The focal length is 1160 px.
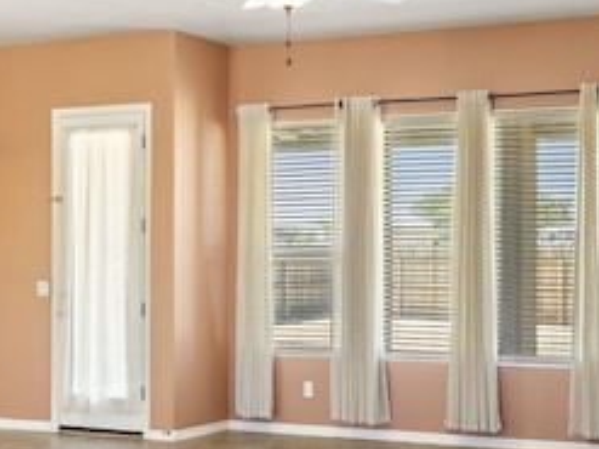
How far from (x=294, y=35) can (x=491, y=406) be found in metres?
3.19

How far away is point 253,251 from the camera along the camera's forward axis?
903 centimetres

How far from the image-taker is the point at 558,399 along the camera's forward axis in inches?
315

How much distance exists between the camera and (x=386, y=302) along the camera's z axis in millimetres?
8649

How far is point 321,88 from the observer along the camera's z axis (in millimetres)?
8999

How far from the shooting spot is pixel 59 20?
8.49m

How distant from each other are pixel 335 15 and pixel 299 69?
1020 millimetres

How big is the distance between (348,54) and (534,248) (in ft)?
6.93

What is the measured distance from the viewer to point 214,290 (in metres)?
9.15

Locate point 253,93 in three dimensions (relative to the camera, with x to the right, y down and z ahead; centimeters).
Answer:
(-35, -103, 926)

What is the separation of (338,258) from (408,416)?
1294 mm

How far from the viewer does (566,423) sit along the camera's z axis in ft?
26.1

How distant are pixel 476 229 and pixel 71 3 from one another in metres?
3.16

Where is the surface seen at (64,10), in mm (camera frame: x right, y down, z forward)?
(-1600, -1460, 8151)

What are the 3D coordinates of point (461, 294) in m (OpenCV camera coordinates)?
(1.16, 0.50, 8.19)

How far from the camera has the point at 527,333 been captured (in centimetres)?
813

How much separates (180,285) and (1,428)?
6.48 ft

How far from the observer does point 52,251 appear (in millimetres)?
9216
